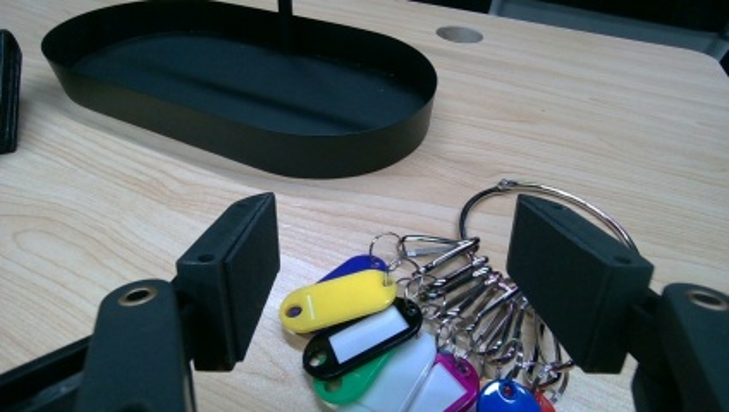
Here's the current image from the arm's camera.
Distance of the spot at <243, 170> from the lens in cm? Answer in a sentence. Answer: Seen from the camera, the spot at <243, 170> lies at a depth of 21.7 cm.
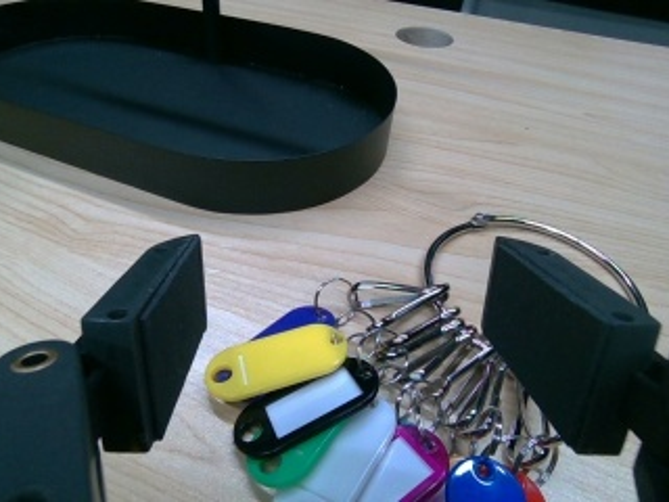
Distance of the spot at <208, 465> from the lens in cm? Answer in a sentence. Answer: Seen from the camera, the spot at <208, 465> lies at a depth of 13.0 cm.
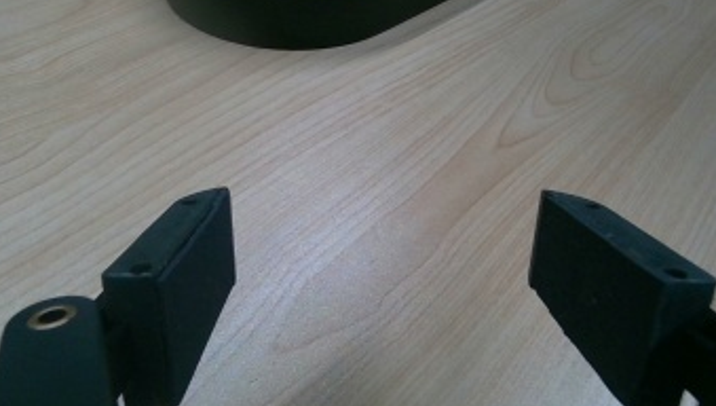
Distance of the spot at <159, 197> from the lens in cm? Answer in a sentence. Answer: Seen from the camera, the spot at <159, 197> lies at a depth of 16.8 cm.
